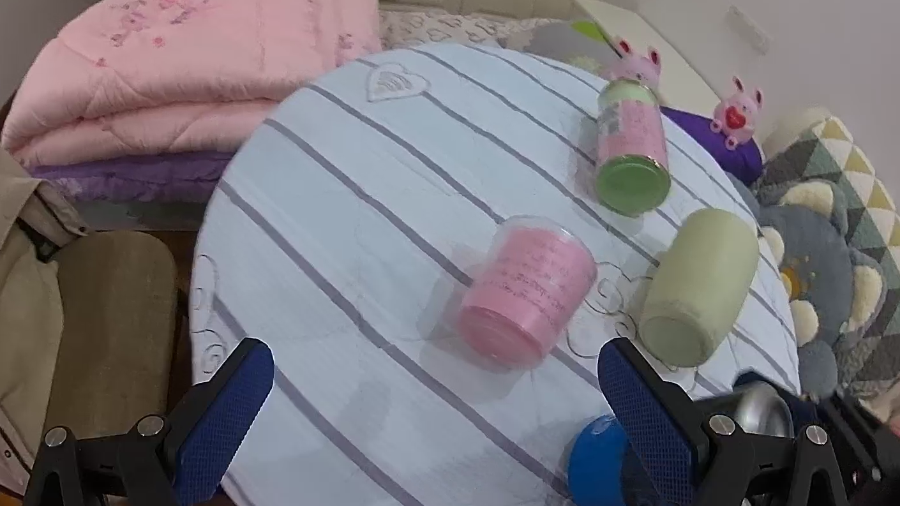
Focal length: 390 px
If the arms must not cross, with one working from the image's left and the other from its right, which object goes to the right arm, the pink cup or the pale green roll? the pale green roll
If a sideways scanning beam hits the pale green roll after the pink cup, is it travelling toward the left or right? right
